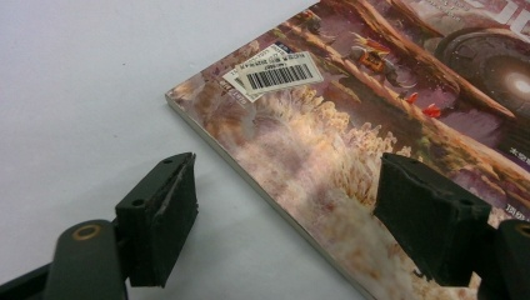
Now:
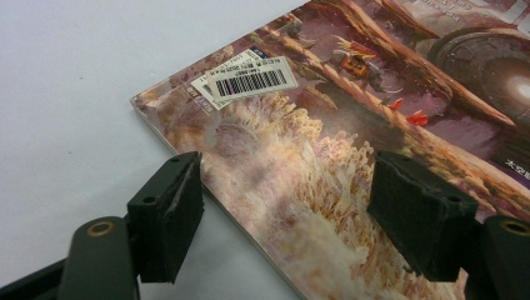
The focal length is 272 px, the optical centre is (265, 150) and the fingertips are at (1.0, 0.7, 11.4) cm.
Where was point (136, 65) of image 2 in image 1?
[176, 56]
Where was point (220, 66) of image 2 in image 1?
[249, 60]
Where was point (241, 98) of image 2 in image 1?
[273, 90]
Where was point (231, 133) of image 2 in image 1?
[267, 124]
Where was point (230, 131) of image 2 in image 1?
[266, 123]
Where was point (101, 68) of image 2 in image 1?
[143, 56]
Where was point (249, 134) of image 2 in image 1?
[284, 125]
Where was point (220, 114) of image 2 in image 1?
[255, 106]
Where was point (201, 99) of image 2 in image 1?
[235, 92]
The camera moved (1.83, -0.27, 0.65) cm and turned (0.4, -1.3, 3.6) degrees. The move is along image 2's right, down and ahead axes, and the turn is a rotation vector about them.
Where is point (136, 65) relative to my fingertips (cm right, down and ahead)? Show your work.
Same point in image 1: (176, 56)
Lens distortion: small
Corrected for the turn = (176, 56) rotated by (-0.4, 1.3, -3.6) degrees = (177, 64)
Parallax in x = 177 − 136 = 41 px
Pixels from centre = 177 − 265 = -88 px
Depth = (focal length × move right − pixels from centre × move ahead) / parallax = (272 × 1.83 − (-88) × 0.65) / 41 = (497.76 − (-57.2)) / 41 = 554.96 / 41 = 13.5 cm
Right of the camera = (x − centre x) × depth / focal length = (136 − 265) × 13.5 / 272 = -6.4 cm
Down from the camera = (y − centre y) × depth / focal length = (65 − 150) × 13.5 / 272 = -4.2 cm
Offset = (right, down, depth) − fingertips = (-6.4, -4.2, 13.5) − (1.0, 0.7, 11.4) = (-7.4, -4.9, 2.1) cm
Would closing now pinch that exact spot? no
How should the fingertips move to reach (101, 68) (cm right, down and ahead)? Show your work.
Same point in image 1: (143, 56)
Lens distortion: small
Corrected for the turn = (143, 56) rotated by (-0.4, 1.3, -3.6) degrees = (145, 67)
Parallax in x = 145 − 101 = 44 px
Pixels from centre = 145 − 265 = -120 px
Depth = (focal length × move right − pixels from centre × move ahead) / parallax = (272 × 1.83 − (-120) × 0.65) / 44 = (497.76 − (-78)) / 44 = 575.76 / 44 = 13.1 cm
Right of the camera = (x − centre x) × depth / focal length = (101 − 265) × 13.1 / 272 = -7.9 cm
Down from the camera = (y − centre y) × depth / focal length = (68 − 150) × 13.1 / 272 = -3.9 cm
Offset = (right, down, depth) − fingertips = (-7.9, -3.9, 13.1) − (1.0, 0.7, 11.4) = (-8.9, -4.6, 1.7) cm
Would closing now pinch that exact spot? no
